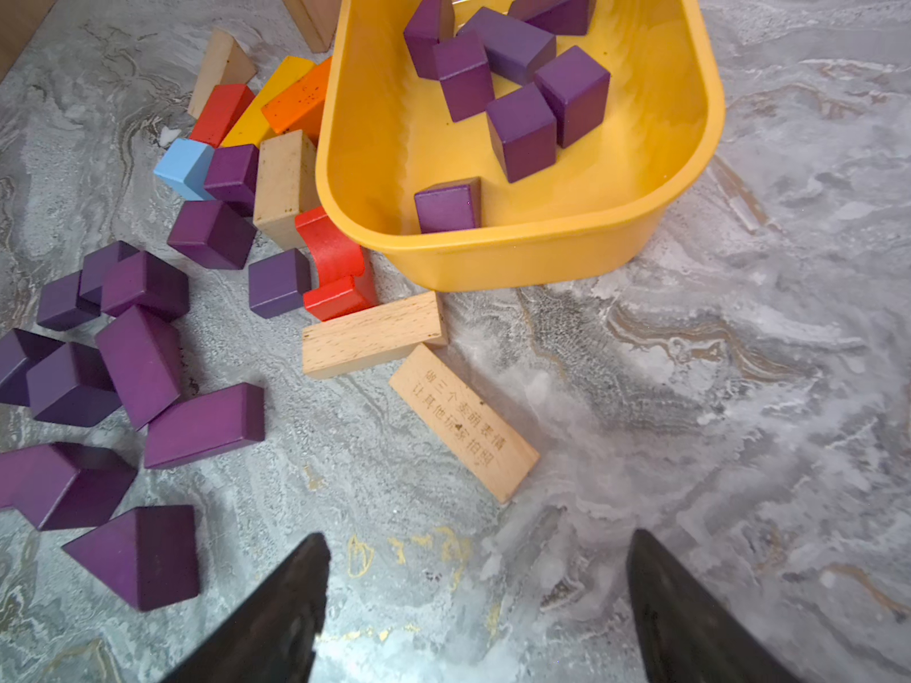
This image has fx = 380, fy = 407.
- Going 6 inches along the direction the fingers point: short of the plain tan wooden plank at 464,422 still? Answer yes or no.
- no
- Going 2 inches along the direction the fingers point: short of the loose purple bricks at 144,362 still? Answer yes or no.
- yes
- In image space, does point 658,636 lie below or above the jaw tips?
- Point 658,636 appears below the jaw tips in the frame.
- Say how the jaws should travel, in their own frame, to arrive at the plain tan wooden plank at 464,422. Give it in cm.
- You'd move 0.4 centimeters left, 2.1 centimeters down and 7.4 centimeters forward.
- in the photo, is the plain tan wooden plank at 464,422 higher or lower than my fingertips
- In the photo, the plain tan wooden plank at 464,422 appears higher than the fingertips.
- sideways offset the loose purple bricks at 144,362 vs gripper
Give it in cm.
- It comes to 18.2 centimeters left.
